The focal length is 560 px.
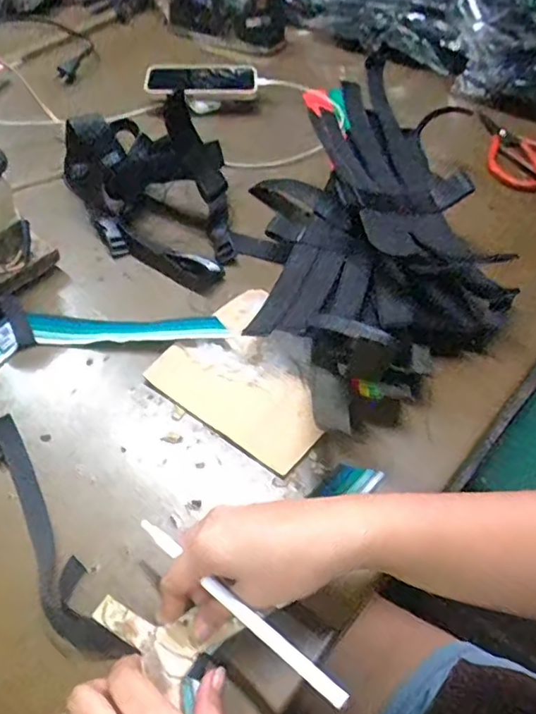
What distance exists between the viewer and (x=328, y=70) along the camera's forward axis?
0.963m

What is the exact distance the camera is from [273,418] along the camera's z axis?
457mm

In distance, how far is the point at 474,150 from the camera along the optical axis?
2.445 feet

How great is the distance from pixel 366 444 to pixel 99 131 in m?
0.400

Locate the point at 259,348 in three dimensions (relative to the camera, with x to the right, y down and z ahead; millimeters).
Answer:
(-9, -5, 503)

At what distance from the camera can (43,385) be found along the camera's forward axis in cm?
47.3

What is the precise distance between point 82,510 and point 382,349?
264 millimetres

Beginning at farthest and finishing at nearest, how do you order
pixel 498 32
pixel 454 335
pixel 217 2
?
pixel 217 2 → pixel 498 32 → pixel 454 335

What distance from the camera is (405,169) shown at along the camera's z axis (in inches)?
24.73

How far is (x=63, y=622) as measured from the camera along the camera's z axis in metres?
0.326

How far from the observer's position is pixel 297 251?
1.883 ft

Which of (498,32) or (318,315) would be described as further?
(498,32)

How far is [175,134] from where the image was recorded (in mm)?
589

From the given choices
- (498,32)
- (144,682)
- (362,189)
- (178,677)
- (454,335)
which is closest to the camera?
(144,682)

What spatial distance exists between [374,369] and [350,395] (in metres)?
0.030

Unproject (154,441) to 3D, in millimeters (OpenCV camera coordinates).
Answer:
(-91, 69, 438)

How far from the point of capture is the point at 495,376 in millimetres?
509

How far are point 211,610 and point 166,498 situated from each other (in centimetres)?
10.1

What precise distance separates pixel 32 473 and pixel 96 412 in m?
0.073

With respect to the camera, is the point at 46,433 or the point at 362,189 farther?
the point at 362,189

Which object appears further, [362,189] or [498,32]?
[498,32]

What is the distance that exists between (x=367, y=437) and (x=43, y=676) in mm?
288

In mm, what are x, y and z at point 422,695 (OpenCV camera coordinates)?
(124, 270, 422)
